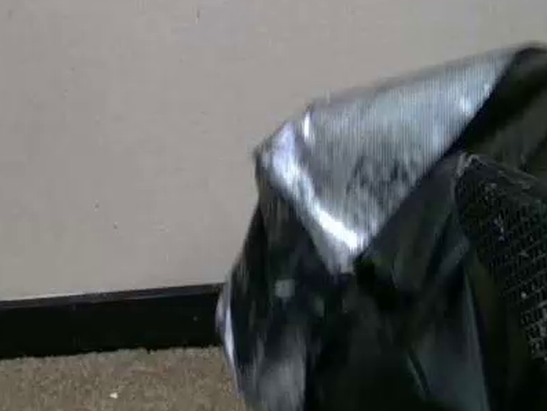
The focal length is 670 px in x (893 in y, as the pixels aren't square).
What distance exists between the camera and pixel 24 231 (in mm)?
625

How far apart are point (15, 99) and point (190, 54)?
16.1 centimetres

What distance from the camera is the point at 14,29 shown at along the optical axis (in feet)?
1.741

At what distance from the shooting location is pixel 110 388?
66.1 cm

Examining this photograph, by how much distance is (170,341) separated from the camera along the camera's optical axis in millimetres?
701

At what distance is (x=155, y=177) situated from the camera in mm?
634

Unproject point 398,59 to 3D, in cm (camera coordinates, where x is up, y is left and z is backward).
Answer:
(10.0, -11.0, -64.2)

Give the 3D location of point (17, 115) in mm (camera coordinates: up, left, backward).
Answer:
(60, 232, -577)

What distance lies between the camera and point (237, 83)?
2.022 ft

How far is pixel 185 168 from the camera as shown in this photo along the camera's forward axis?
63.8 centimetres

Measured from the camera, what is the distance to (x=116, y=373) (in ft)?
2.215

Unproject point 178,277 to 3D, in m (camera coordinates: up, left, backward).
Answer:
(-0.055, 0.098, -0.682)

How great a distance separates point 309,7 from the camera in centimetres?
60.3
